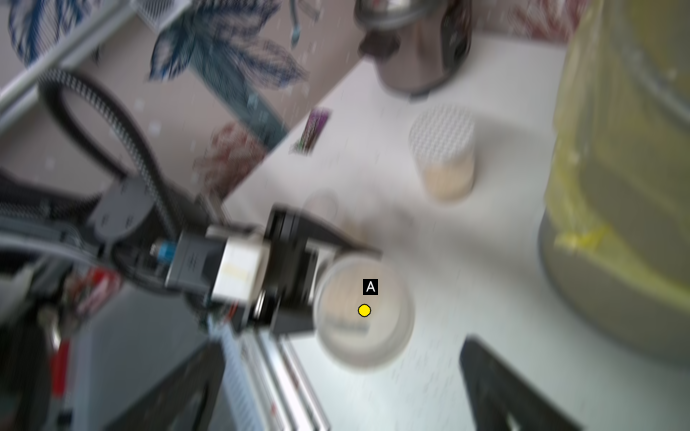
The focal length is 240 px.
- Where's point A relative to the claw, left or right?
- Right.
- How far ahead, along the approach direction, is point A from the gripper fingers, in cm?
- 3.2 centimeters.
